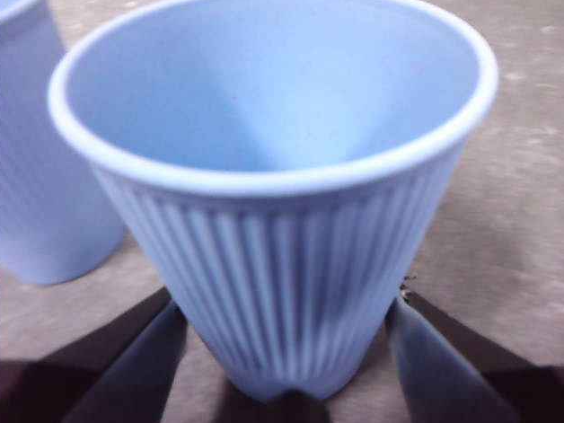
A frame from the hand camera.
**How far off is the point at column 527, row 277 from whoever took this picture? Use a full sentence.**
The camera is separated from the point at column 527, row 277 by 16 centimetres.

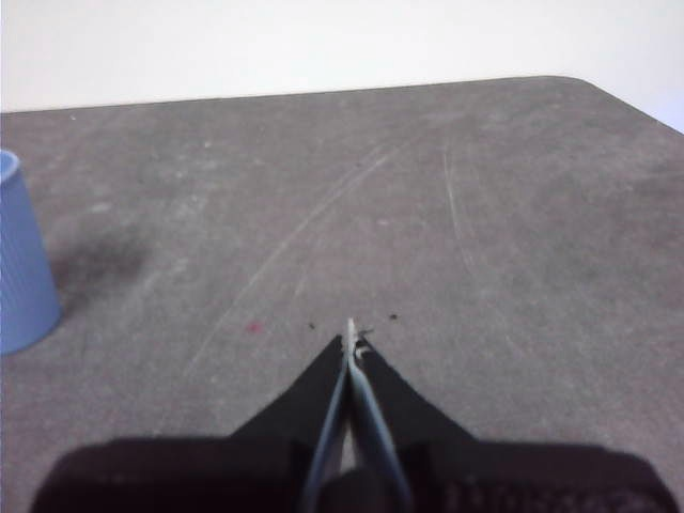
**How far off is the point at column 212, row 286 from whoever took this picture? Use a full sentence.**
The camera is separated from the point at column 212, row 286 by 34 centimetres.

